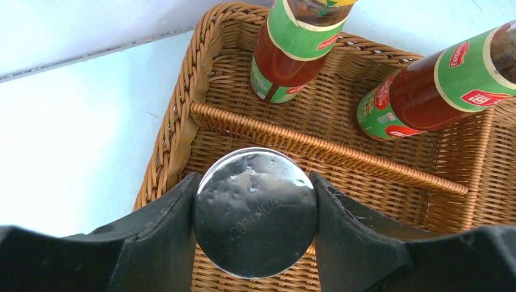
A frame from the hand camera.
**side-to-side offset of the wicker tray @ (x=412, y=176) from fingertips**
13.5 cm right

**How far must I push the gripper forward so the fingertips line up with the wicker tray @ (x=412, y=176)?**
about 4.2 cm

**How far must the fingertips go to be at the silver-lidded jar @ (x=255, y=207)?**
about 4.0 cm

